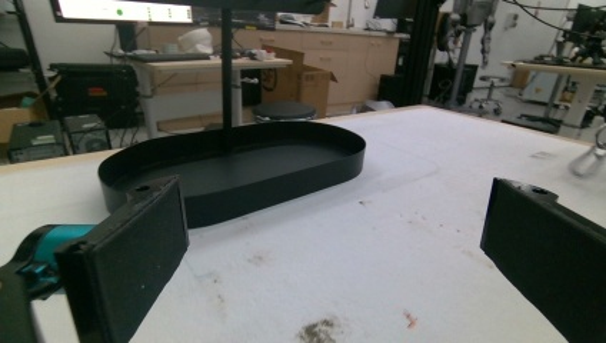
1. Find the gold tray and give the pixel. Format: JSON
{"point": null}
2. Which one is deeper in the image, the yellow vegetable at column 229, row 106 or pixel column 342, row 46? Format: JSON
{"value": null}
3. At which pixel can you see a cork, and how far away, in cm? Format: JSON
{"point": null, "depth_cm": null}
